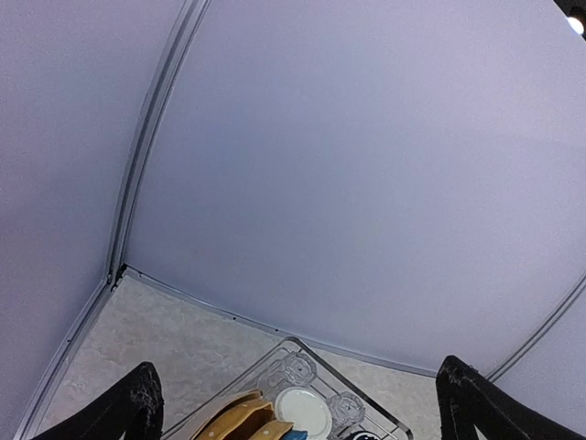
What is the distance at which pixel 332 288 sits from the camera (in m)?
0.673

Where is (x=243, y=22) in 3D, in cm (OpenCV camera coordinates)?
(-7.8, -30.4, 43.0)

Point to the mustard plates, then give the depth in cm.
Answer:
(241, 417), 30.3 cm

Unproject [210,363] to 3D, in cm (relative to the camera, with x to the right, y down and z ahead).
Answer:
(-15.7, 26.8, 55.4)

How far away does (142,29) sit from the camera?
0.312 meters

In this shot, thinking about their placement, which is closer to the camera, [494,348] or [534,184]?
[534,184]

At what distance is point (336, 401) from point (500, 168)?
53.1 cm

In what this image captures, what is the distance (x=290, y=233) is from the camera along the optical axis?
23.95 inches

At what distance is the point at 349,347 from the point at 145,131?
26.44 inches

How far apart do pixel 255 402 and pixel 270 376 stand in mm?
149

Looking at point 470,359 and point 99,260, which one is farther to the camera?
point 470,359

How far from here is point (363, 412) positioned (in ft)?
1.544

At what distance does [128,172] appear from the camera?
511mm

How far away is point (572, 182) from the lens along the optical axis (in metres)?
0.558

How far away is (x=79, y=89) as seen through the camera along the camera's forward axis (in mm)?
247

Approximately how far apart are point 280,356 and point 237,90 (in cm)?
44.2

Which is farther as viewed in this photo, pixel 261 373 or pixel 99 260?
pixel 99 260

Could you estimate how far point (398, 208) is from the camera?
0.586 metres
